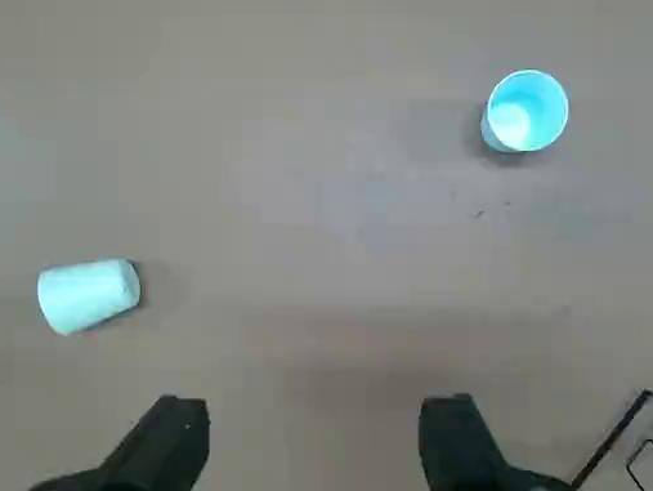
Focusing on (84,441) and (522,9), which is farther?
(84,441)

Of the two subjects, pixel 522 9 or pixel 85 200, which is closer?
pixel 522 9

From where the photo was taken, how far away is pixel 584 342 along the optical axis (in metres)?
0.550

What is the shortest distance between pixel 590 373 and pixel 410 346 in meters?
0.207

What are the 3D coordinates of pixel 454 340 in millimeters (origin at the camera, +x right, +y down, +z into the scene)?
(146, 109, 564)

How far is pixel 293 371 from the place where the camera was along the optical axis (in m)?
0.583

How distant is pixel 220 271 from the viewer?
0.587m

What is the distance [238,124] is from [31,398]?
1.370ft

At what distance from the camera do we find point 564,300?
21.65 inches

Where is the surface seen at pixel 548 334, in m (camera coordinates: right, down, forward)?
(0.252, 0.101, 0.553)

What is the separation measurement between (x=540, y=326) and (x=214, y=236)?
0.388 meters

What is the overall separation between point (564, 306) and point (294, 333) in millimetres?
310

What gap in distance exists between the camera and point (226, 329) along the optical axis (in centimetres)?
58.9

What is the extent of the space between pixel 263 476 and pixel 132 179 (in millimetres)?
383

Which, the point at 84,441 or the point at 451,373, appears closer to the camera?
the point at 451,373

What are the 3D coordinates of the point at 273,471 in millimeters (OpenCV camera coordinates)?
(-62, 268, 590)

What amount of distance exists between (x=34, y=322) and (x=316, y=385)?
0.349 meters

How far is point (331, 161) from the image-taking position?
570 millimetres

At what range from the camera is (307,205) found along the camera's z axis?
1.885ft

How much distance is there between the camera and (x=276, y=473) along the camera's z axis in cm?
59.0

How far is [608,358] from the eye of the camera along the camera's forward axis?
547 mm
